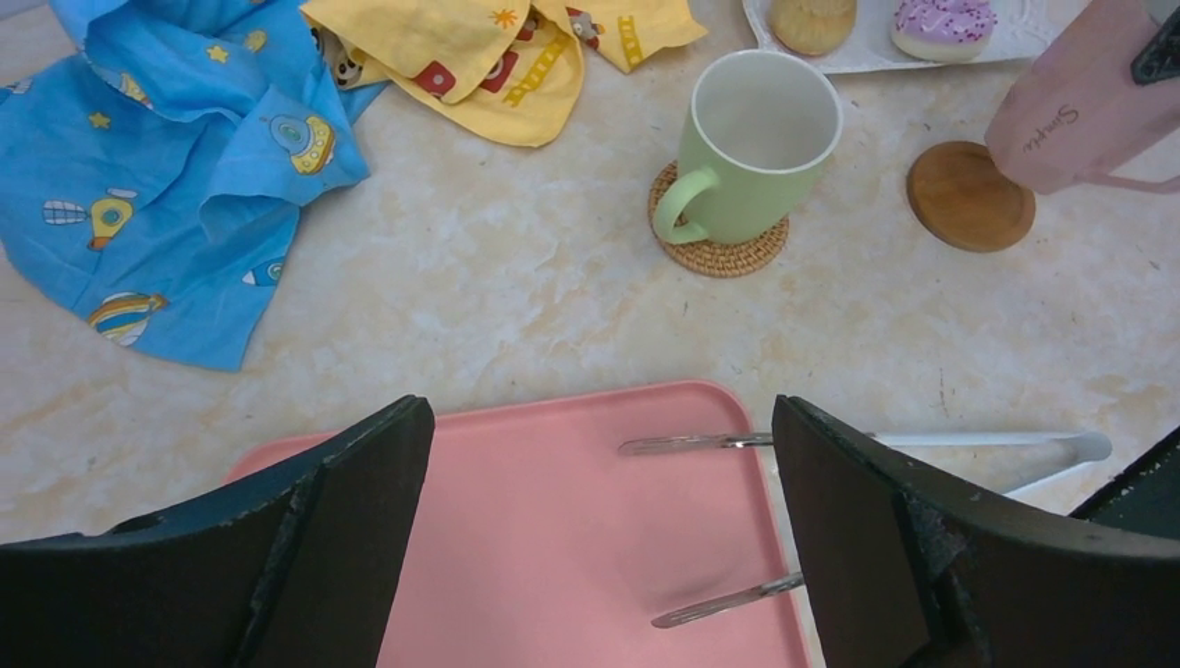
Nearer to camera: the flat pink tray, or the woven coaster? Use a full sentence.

Comparing the flat pink tray and the woven coaster, the smaller distance from the camera belongs to the flat pink tray.

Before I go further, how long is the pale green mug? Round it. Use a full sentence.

A ruler laid along the pale green mug would read about 4 inches.

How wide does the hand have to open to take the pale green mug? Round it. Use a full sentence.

A gripper closing on the pale green mug needs an opening of about 3 inches.

